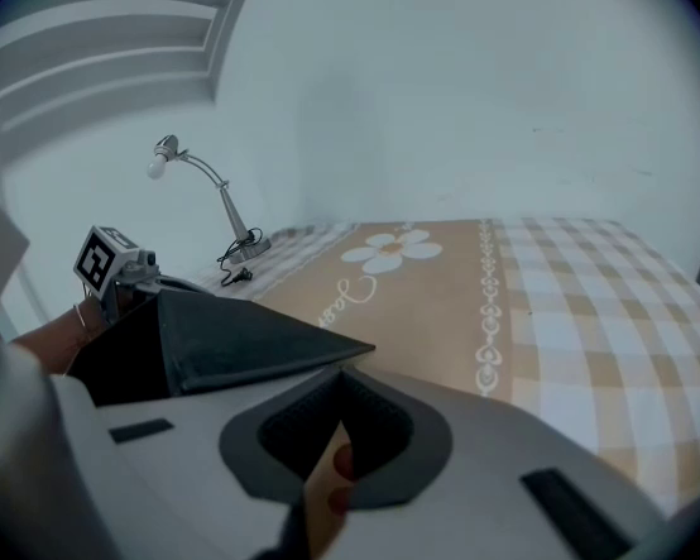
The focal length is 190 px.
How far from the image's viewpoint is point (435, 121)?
0.310 metres

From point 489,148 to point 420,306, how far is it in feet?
1.216

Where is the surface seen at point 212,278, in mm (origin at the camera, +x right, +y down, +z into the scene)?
(-391, -1, 469)

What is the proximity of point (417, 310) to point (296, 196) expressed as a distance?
0.586 m

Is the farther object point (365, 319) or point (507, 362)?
point (365, 319)

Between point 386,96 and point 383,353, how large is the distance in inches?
19.79

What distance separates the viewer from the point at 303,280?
0.311 m

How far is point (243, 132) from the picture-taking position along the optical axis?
1.838ft

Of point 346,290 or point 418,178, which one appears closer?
point 346,290

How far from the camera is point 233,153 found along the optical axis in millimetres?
650

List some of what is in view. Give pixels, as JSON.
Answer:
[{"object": "black box", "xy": [221, 336]}]

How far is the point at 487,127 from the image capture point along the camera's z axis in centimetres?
26.6

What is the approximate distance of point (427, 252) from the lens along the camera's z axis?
289mm

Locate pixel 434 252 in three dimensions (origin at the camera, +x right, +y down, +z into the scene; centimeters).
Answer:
(13.1, -4.2, 28.2)

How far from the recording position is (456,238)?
0.305 meters

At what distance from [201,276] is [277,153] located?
0.492 metres

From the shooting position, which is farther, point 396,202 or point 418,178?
point 396,202

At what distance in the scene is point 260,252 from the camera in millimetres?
565
